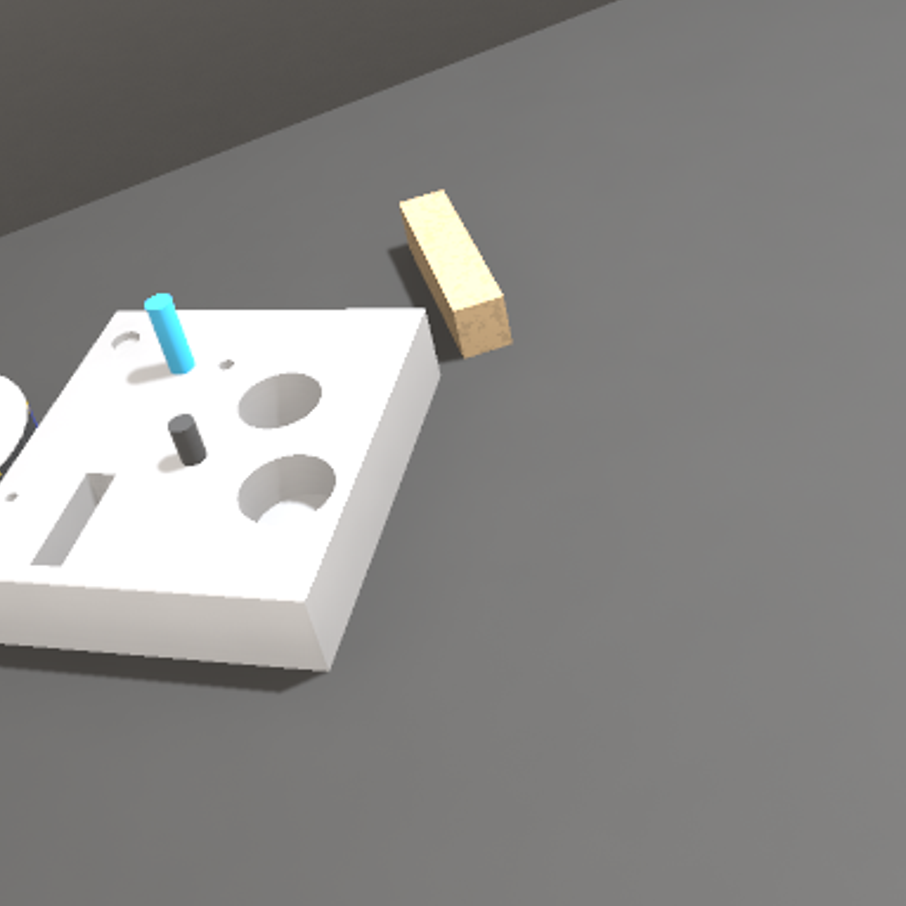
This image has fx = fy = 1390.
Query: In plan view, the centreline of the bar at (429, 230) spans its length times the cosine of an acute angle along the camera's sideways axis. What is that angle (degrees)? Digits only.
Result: 75
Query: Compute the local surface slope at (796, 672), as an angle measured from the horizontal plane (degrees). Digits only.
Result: 0
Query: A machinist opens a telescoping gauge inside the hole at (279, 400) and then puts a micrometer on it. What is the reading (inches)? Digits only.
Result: 1.2
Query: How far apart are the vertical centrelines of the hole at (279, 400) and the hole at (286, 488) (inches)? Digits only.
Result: 1.8
